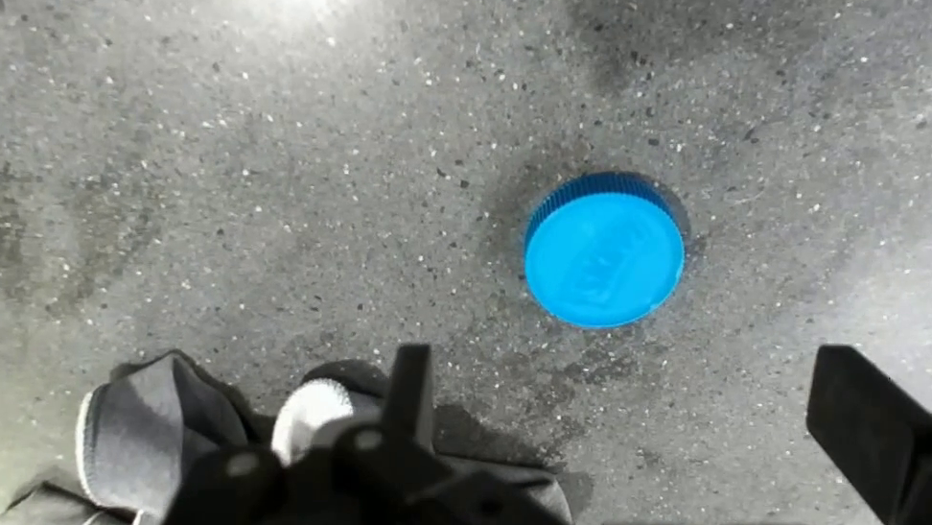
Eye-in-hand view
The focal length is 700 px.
Input: Estimate the distance from the camera to the grey cloth. Use m. Reply in plain English.
Output: Measured from the camera, the grey cloth is 0.348m away.
Input: From this photo, how wide is the blue lid, in m? Reply in plain English.
Output: The blue lid has a width of 0.072m.
Input: Say how far the grey cloth at (x=147, y=435) is from the blue lid at (x=605, y=257). Use m. Reply in plain English.
Output: The Euclidean distance from the grey cloth to the blue lid measures 0.240m.
Input: How far from the camera would you say the blue lid is, in m? Reply in plain English.
Output: The range from the camera to the blue lid is 0.315m.
